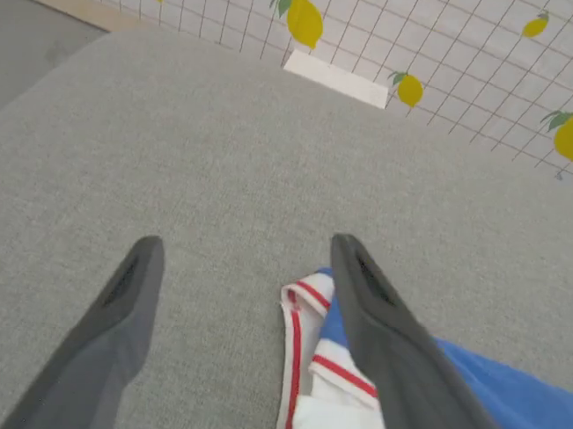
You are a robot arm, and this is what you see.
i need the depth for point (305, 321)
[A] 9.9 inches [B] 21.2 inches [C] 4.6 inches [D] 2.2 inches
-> A
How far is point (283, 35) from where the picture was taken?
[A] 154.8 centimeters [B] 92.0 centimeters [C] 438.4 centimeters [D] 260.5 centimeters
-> B
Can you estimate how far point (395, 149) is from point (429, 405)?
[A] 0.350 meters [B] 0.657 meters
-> A
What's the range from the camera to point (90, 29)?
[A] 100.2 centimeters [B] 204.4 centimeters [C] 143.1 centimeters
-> A
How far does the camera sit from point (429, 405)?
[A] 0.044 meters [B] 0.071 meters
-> B
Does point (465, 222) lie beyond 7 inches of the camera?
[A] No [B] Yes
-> B
